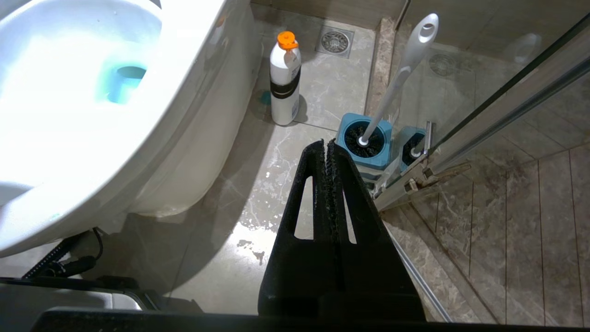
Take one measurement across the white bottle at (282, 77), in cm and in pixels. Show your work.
Actual span ≈ 5.6 cm
Endpoints: (270, 78), (299, 77)
Apparent span = √((299 − 270)² + (78 − 77)²) = 29 px
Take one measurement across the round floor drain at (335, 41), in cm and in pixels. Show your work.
Actual span ≈ 7.7 cm
Endpoints: (321, 41), (348, 41)
Apparent span = 348 − 321 = 27 px
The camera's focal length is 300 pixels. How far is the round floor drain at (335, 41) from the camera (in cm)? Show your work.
Distance from the camera = focal length × actual span ÷ apparent span = 300 × 7.7 ÷ 27 = 85.6 cm
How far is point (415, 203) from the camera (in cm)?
65.8
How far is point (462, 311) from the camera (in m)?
0.57
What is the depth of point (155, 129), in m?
0.31
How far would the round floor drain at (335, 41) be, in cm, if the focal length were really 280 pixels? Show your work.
Distance from the camera = focal length × actual span ÷ apparent span = 280 × 7.7 ÷ 27 = 79.9 cm
